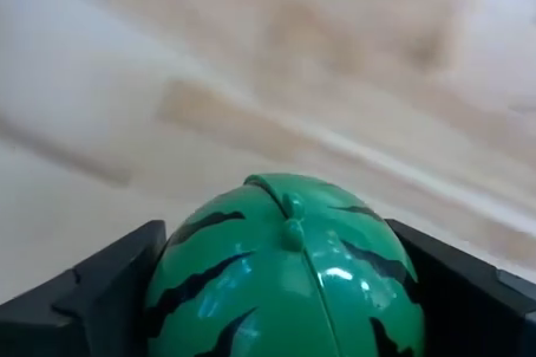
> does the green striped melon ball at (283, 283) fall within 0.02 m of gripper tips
Nope
